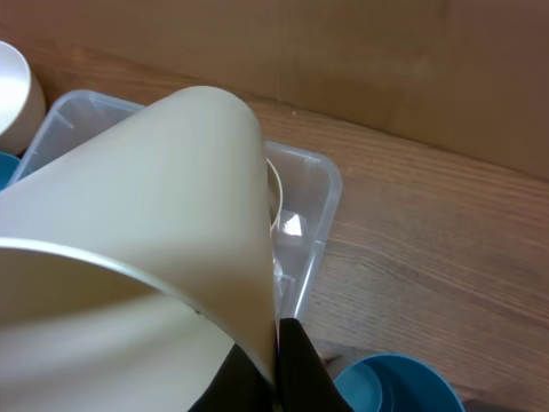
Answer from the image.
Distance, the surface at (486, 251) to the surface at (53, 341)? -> 42.9 cm
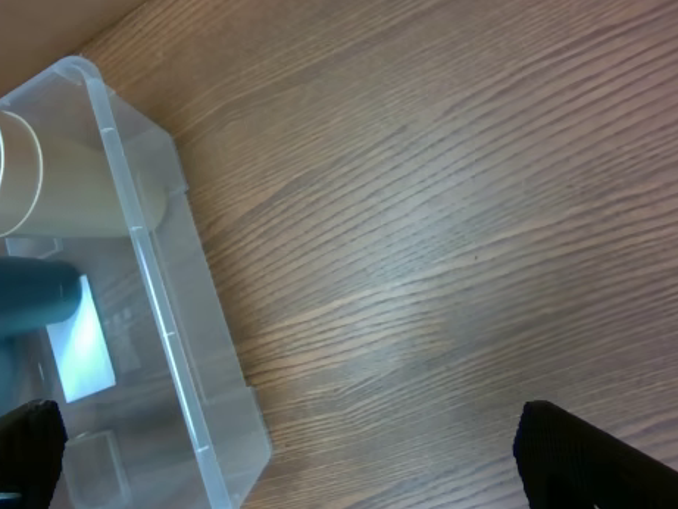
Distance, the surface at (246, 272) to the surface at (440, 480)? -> 24.6 cm
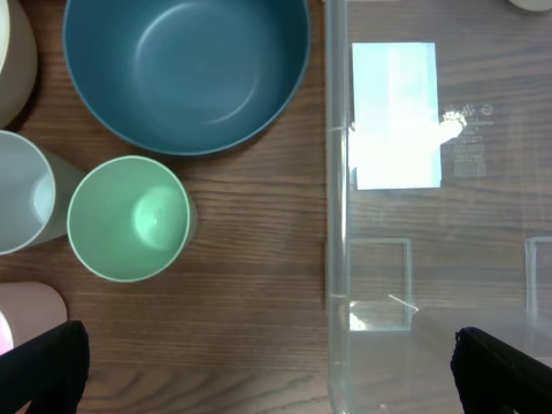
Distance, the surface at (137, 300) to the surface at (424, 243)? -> 24.5 cm
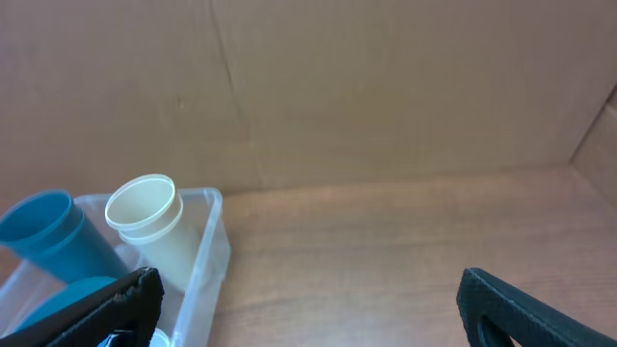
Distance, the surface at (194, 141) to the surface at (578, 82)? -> 69.8 cm
